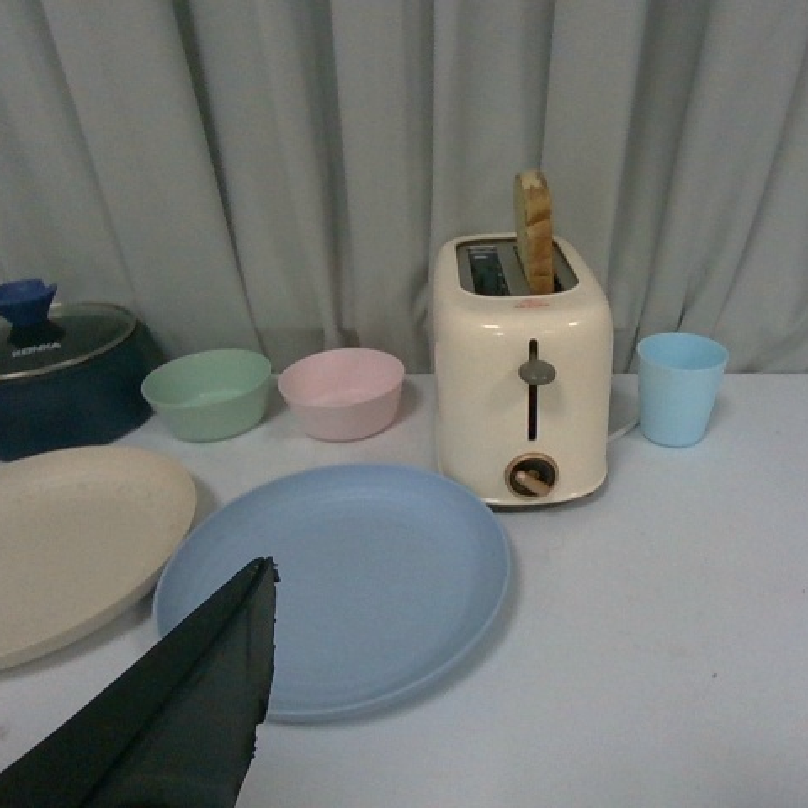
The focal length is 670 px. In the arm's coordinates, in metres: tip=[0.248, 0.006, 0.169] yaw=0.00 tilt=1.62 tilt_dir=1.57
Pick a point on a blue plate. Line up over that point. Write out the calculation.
Blue plate: pixel (339, 579)
Spot straight below the gripper: below the image
Error right in the image ~ -0.102 m
Error up in the image ~ 0.273 m
Image right, in the arm's axes = (cos(yaw), sin(yaw)) = (cos(0.00), sin(0.00)) = (1.000, 0.000)
Image up, in the arm's axes = (-sin(yaw), cos(yaw)) = (0.000, 1.000)
Move = error right * image right + error up * image up = -0.102 * (1.000, 0.000) + 0.273 * (0.000, 1.000) = (-0.102, 0.273) m
Target = tip + move = (0.248, 0.006) + (-0.102, 0.273) = (0.146, 0.279) m
Length of the move = sqrt((-0.102)**2 + 0.273**2) = 0.291 m
Lined up already (within 0.02 m)? 0.291 >= 0.02, so no
